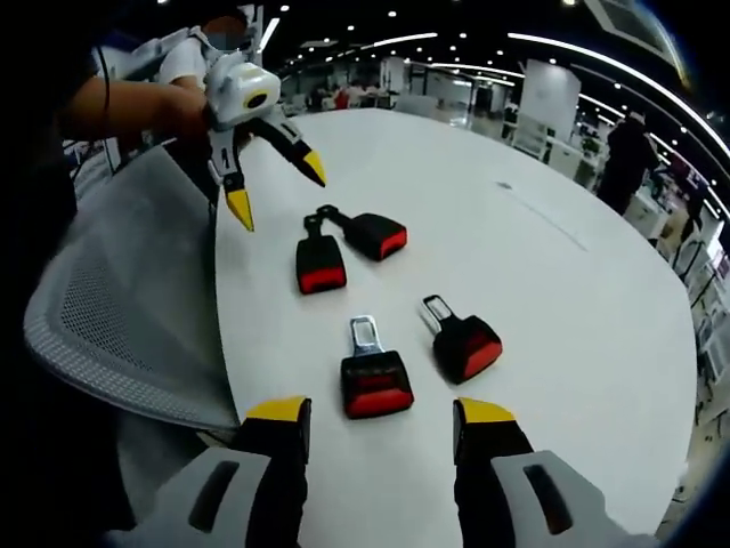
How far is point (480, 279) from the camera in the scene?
0.902ft

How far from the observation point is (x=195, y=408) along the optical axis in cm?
14.1

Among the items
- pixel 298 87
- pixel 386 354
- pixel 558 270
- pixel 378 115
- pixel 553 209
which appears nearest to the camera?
pixel 386 354

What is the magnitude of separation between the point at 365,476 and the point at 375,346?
4.48 inches

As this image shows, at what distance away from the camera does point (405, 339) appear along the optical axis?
0.219 m

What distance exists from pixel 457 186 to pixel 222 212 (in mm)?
482

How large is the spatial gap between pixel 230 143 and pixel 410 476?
14.24 inches

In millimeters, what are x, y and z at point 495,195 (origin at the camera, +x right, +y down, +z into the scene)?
(265, -187, 450)

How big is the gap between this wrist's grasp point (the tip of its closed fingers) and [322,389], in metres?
0.079

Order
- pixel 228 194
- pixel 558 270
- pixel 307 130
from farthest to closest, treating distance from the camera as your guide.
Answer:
pixel 307 130
pixel 558 270
pixel 228 194

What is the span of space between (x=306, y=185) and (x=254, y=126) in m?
0.227

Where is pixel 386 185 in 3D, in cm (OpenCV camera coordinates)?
(2.6, -19.0, 44.7)

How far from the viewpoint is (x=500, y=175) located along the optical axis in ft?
1.825

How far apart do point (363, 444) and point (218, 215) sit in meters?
0.447

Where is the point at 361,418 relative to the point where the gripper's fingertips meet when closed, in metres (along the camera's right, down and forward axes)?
(-0.013, 0.043, 0.041)

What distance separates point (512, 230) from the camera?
35.7 cm

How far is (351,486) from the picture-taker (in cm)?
12.8

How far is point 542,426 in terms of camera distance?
14.9 centimetres

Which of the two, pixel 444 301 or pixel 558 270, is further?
pixel 558 270

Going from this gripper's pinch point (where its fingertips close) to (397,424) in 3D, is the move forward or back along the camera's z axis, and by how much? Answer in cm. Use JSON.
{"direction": "forward", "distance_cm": 3.9}

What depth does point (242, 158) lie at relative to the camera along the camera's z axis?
0.665 m

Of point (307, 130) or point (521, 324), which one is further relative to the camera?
point (307, 130)

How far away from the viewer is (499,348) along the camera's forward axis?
18.7 cm

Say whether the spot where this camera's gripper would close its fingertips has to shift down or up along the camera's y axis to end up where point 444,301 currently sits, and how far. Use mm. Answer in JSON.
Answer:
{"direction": "up", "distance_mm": 42}

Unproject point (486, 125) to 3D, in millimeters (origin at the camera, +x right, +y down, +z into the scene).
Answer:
(2197, -3039, 3561)

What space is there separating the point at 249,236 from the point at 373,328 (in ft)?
0.798

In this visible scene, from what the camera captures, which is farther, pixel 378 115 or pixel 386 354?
pixel 378 115
